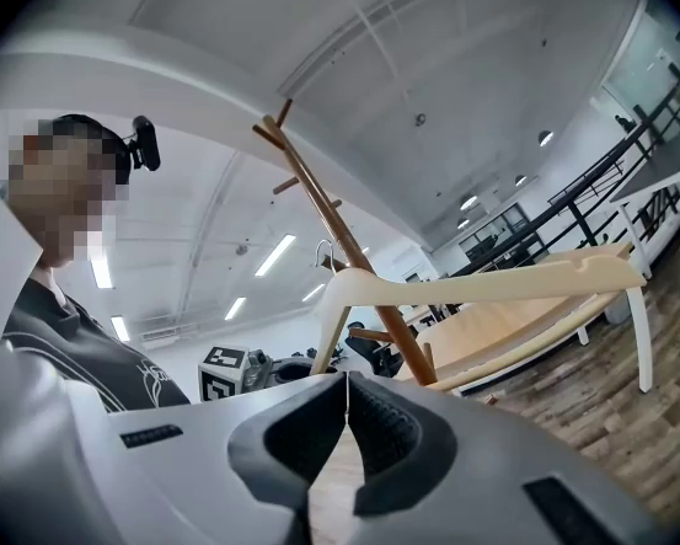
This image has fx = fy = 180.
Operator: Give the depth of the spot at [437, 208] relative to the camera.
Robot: 493 centimetres
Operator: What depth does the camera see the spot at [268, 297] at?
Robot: 572 centimetres
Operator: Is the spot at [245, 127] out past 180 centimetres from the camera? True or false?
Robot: False
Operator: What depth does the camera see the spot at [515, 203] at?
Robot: 508 centimetres
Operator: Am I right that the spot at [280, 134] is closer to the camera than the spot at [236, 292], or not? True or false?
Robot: True
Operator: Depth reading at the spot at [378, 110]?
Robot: 218 centimetres
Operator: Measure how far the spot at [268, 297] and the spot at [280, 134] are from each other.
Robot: 583 centimetres
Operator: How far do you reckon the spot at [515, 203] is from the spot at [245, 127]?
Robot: 847 centimetres
